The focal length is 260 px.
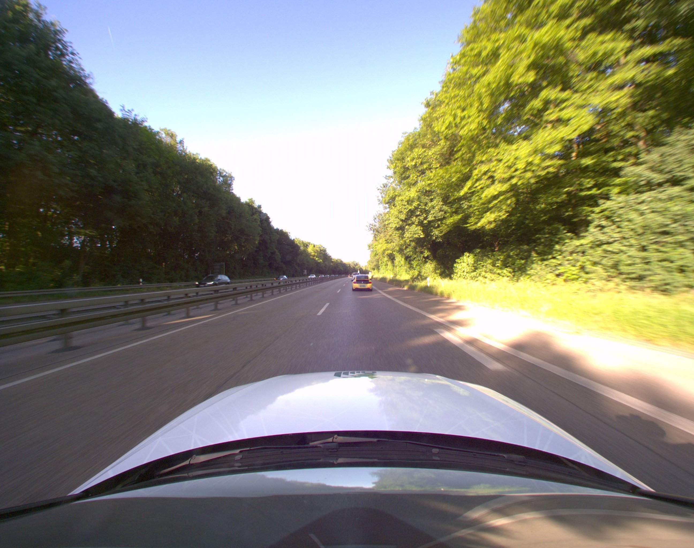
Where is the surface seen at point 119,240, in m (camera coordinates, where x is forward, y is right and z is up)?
(26.62, -23.78, 3.25)

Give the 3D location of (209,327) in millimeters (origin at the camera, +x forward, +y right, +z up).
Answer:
(7424, -4077, -1561)

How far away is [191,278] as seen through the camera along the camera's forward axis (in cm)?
3871

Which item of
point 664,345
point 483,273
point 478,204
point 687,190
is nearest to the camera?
point 664,345

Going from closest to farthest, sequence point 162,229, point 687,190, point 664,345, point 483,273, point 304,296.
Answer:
1. point 664,345
2. point 687,190
3. point 304,296
4. point 483,273
5. point 162,229

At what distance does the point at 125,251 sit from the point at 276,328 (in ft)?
95.7

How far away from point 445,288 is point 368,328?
1123 centimetres

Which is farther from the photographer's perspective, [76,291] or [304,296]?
[76,291]

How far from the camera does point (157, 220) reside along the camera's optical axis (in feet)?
85.7

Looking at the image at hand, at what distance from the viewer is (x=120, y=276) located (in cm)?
2710

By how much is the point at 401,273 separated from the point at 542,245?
33638 millimetres

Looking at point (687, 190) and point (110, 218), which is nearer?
point (687, 190)

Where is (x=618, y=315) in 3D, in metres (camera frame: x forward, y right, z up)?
(6.14, 6.29, -1.01)

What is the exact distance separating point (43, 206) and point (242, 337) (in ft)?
86.3

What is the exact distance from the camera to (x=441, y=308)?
11072 mm

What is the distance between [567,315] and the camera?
7475 mm

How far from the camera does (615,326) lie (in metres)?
6.09

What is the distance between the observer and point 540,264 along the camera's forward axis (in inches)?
524

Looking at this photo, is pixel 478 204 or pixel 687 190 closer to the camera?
pixel 687 190

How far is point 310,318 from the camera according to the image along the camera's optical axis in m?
9.04

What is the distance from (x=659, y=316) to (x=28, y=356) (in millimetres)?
13143

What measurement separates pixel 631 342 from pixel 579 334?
0.88 metres

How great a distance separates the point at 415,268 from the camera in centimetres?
3895
